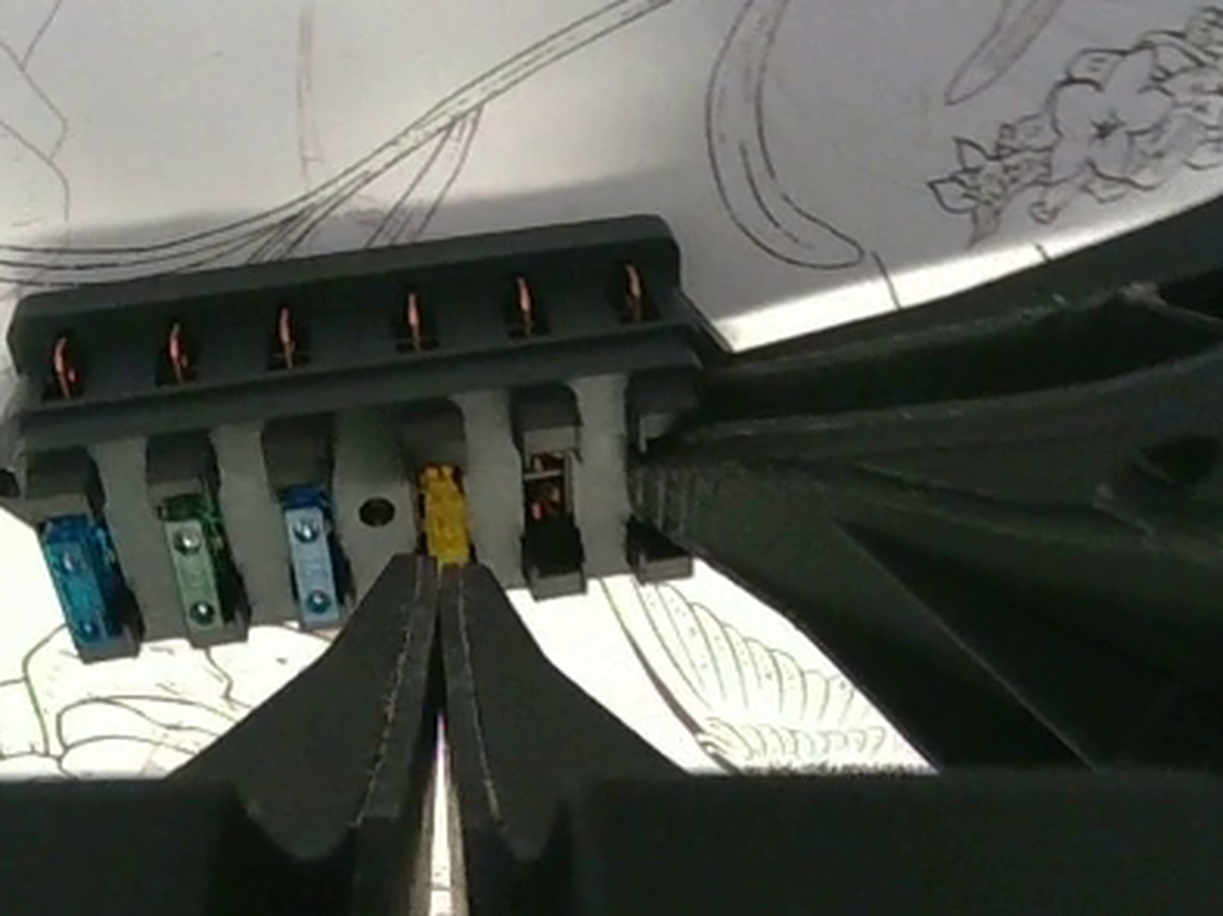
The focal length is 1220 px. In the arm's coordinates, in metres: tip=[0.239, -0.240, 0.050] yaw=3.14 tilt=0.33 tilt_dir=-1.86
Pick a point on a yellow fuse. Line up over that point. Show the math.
Yellow fuse: pixel (442, 507)
Where the gripper would land: (390, 500)
Error right in the picture: about 0.007 m
Error up in the picture: about 0.002 m
Picture right, in the arm's axes = (cos(yaw), sin(yaw)) = (cos(3.14), sin(3.14)) = (-1.000, 0.002)
Picture up, in the arm's axes = (-sin(yaw), cos(yaw)) = (-0.002, -1.000)
Move = error right * picture right + error up * picture up = 0.007 * (-1.000, 0.002) + 0.002 * (-0.002, -1.000) = (-0.007, -0.002) m
Target = tip + move = (0.239, -0.240) + (-0.007, -0.002) = (0.232, -0.242) m
Distance to move = sqrt((-0.007)^2 + (-0.002)^2) = 0.007 m
Lined up before the move (within 0.02 m)? 0.007 < 0.02, so yes
